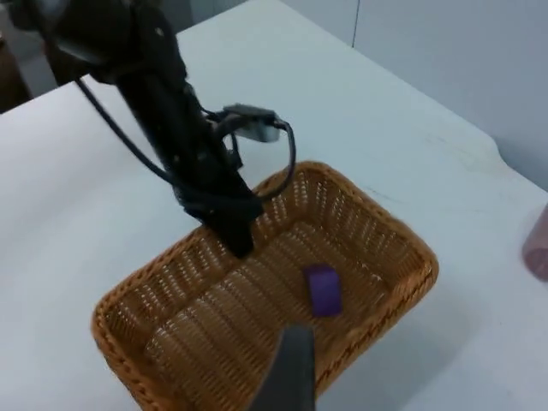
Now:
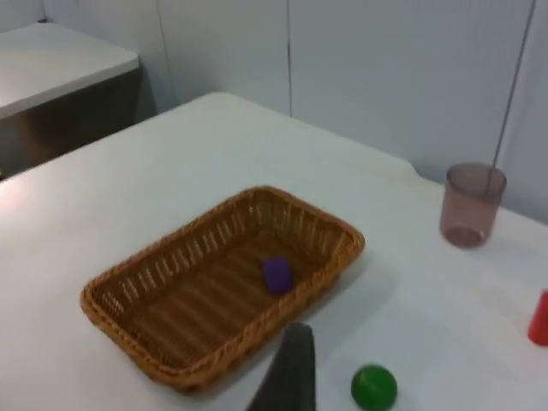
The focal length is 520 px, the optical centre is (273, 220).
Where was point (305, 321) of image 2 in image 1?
[354, 361]
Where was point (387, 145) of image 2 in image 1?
[468, 115]
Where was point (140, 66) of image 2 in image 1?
out of view
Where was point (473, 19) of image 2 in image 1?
out of view
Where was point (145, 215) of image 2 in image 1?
hidden
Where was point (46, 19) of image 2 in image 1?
out of view
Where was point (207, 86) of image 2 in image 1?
out of view
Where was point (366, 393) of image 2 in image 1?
out of view
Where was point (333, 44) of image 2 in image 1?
out of view
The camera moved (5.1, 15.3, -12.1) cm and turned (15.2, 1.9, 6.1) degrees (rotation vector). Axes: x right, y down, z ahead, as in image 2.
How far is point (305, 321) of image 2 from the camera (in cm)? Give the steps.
Same point in image 1: (354, 361)
Lens distortion: small
With the camera's turn undone = (354, 361) rotated by (-15.2, -1.9, -6.1) degrees = (369, 513)
Disparity in y = 513 - 321 = 192 px
Pixels from centre = 513 - 220 = 293 px
Depth = (focal length * move down - pixels from centre * move ahead) / disparity = (520 * 15.3 - 293 * (-12.1)) / 192 = (7956 - (-3545.3)) / 192 = 11501.3 / 192 = 59.9 cm
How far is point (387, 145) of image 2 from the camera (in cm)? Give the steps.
Same point in image 1: (468, 115)
Lens distortion: small
With the camera's turn undone = (468, 115) rotated by (-15.2, -1.9, -6.1) degrees = (440, 236)
Disparity in y = 236 - 145 = 91 px
Pixels from centre = 236 - 220 = 16 px
Depth = (focal length * move down - pixels from centre * move ahead) / disparity = (520 * 15.3 - 16 * (-12.1)) / 91 = (7956 - (-193.6)) / 91 = 8149.6 / 91 = 89.6 cm
